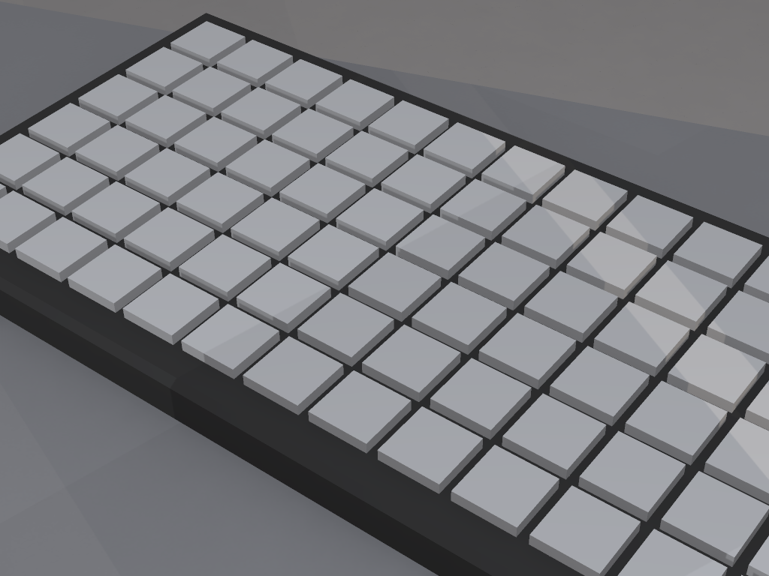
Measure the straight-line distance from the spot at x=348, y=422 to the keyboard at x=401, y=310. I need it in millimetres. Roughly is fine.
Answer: approx. 38 mm
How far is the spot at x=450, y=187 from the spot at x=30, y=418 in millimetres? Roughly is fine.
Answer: approx. 122 mm
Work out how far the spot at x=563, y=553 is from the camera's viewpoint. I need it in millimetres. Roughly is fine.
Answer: approx. 269 mm
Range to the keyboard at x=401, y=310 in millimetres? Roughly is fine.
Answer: approx. 324 mm
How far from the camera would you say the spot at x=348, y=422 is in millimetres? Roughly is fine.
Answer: approx. 297 mm
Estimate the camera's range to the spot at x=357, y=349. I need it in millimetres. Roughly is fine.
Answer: approx. 314 mm
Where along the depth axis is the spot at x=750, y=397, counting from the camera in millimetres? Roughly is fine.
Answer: approx. 305 mm
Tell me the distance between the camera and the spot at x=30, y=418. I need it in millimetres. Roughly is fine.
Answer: approx. 322 mm
